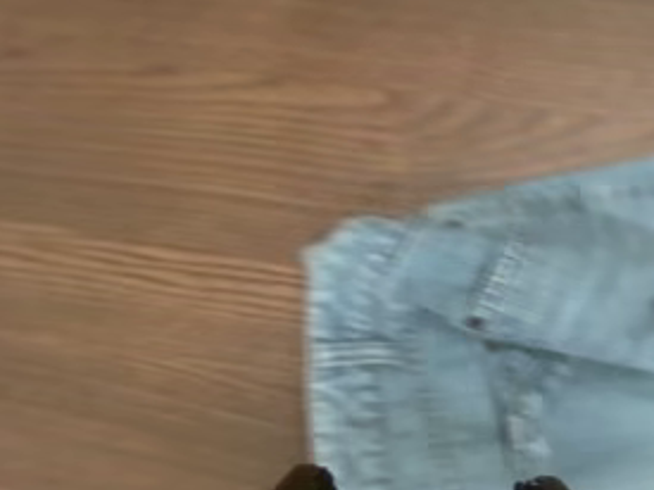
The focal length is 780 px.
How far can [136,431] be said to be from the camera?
1.628ft

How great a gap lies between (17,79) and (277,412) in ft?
0.960

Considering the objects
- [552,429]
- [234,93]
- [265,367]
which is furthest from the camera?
[234,93]

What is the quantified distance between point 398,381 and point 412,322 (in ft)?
0.121

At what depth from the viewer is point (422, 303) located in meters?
0.470

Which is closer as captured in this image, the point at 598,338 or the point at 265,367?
the point at 598,338

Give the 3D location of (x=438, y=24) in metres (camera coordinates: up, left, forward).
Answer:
(0.146, -0.075, 0.505)

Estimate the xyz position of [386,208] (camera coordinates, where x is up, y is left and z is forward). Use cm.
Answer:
(2.3, -3.9, 48.9)

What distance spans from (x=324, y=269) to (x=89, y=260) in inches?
6.12

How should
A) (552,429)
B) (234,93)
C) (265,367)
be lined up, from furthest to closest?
(234,93)
(265,367)
(552,429)

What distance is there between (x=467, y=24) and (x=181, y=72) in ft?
0.637

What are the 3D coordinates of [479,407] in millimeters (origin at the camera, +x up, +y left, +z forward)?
(-97, -91, 454)

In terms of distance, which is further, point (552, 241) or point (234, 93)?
point (234, 93)

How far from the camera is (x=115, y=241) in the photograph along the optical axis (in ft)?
1.715

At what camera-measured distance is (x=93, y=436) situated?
50.1 centimetres

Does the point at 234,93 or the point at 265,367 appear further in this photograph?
the point at 234,93

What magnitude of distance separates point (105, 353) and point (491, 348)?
242 mm

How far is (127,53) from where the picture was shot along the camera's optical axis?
0.547 meters

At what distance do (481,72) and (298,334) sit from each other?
8.04 inches

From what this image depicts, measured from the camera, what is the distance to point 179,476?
1.592ft

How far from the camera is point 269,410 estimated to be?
481mm

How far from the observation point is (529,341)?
17.79 inches

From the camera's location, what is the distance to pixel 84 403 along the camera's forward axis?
1.662 feet
